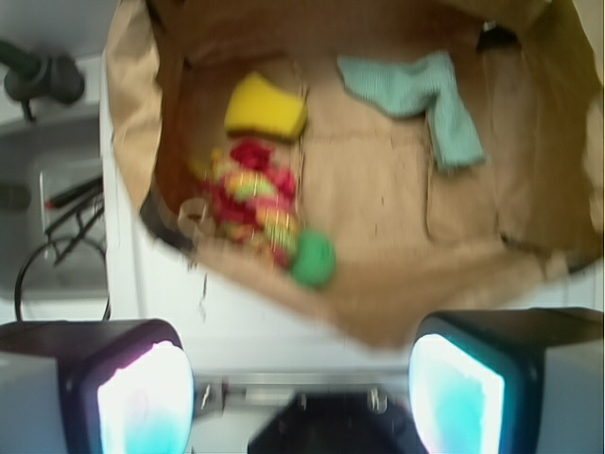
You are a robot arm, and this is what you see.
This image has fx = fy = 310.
[request] Depth of the spot at <63, 208> from the viewer? Report lengths in cm. Round it. Number only.
[reply] 27
[request] dist the spot at <531, 47> to the spot at <204, 393>? Report lengths in cm. Round it. Number only.
[reply] 35
[request] distance camera the spot at <204, 393>
Report lengths in cm. Round it. Number only.
[reply] 25
